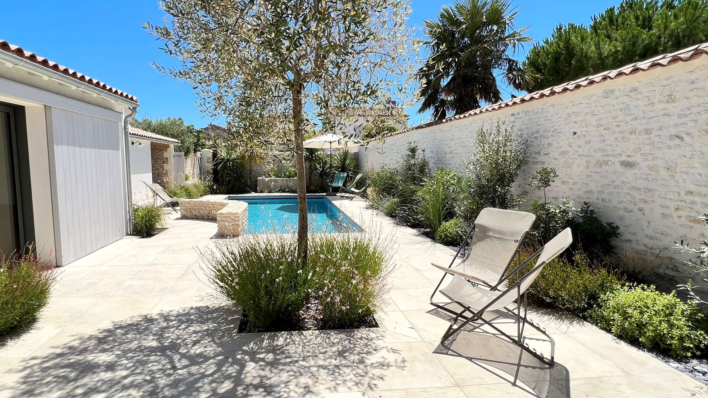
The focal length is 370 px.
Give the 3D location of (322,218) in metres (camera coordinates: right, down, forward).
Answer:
(-1.03, 0.59, 11.45)

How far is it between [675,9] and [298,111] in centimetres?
1594

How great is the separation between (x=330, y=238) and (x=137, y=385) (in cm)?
246

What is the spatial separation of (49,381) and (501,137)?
23.8ft

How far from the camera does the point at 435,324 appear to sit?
12.6ft

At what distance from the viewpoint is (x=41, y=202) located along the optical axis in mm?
5184

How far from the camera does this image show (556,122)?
21.5 ft

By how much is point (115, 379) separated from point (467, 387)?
256 centimetres

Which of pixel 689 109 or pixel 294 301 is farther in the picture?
pixel 689 109

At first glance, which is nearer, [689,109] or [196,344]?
[196,344]

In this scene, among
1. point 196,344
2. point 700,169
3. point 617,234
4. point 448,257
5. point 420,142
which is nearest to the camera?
point 196,344

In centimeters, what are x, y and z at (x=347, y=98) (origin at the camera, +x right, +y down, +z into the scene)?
(-7, -94, 347)

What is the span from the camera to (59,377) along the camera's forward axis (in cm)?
256

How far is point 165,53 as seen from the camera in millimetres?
3689

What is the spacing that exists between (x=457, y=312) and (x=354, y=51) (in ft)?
9.27

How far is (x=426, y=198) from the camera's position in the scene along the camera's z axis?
8.59m

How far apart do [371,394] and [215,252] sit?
14.8 feet

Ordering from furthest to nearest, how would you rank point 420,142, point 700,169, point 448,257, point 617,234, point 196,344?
point 420,142 > point 448,257 > point 617,234 > point 700,169 > point 196,344

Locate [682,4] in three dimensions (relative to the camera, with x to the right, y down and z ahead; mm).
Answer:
(11041, -6611, 13836)

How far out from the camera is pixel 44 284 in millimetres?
3596

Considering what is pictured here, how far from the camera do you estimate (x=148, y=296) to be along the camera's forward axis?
4298 mm

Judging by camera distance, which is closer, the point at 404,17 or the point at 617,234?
the point at 404,17

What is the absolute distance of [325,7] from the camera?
10.5ft
